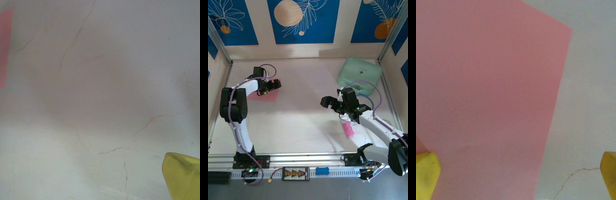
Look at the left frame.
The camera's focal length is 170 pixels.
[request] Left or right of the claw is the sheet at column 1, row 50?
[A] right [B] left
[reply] B
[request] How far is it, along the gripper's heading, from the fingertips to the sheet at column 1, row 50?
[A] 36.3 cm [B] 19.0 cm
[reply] A
